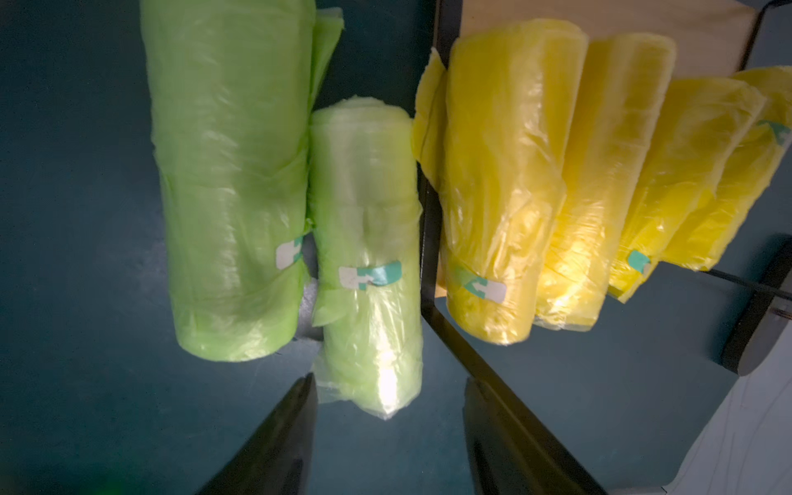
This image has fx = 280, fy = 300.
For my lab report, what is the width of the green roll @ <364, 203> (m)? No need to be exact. My estimate is 0.04 metres.
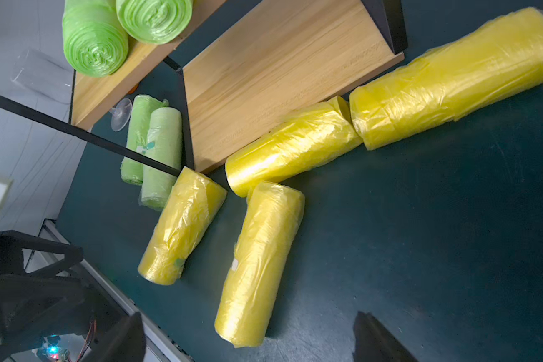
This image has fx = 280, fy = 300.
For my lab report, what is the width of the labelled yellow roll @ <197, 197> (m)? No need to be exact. My estimate is 0.06 metres.
